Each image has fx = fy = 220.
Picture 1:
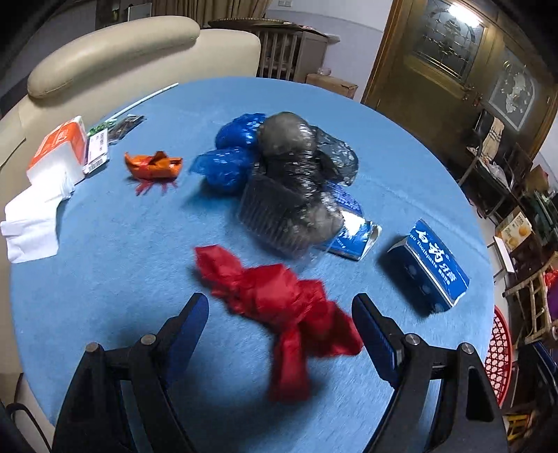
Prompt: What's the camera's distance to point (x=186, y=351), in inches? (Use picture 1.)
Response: 3.1

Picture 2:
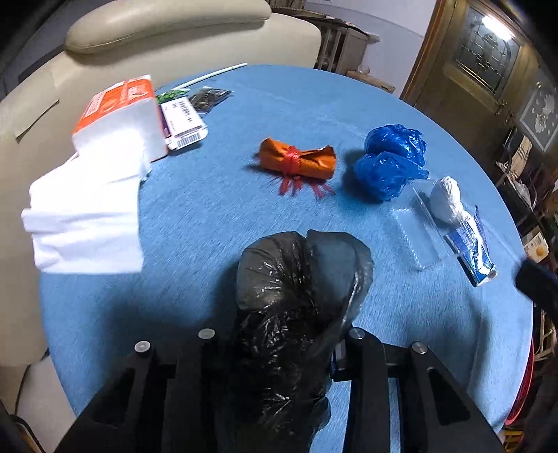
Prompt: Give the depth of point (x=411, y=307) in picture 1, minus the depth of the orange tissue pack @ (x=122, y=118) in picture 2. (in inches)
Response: 1.7

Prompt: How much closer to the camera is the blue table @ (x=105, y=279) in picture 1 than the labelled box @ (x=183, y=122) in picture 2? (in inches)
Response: 2.2

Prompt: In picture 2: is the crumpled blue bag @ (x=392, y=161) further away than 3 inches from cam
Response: yes

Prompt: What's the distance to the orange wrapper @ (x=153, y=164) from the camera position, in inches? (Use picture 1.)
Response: 7.7

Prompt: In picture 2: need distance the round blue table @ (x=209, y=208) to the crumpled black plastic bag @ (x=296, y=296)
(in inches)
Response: 4.3

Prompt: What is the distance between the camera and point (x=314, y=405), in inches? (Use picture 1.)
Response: 4.6

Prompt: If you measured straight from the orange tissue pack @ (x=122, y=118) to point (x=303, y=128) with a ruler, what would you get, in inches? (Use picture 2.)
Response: 8.3

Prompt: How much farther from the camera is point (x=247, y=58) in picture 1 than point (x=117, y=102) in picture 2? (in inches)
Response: 20.1

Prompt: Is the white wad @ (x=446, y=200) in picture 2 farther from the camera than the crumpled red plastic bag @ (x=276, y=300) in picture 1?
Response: yes

